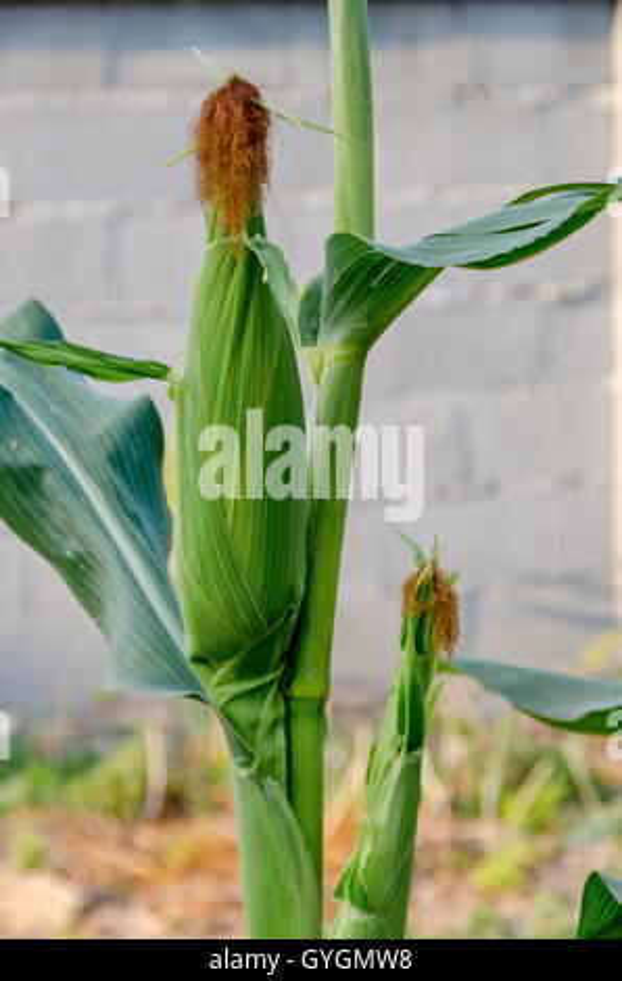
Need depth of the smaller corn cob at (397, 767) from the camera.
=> It's about 982 mm away.
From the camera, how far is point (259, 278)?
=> Its depth is about 927 mm.
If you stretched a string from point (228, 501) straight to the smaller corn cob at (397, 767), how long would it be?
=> Estimated: 152 mm.
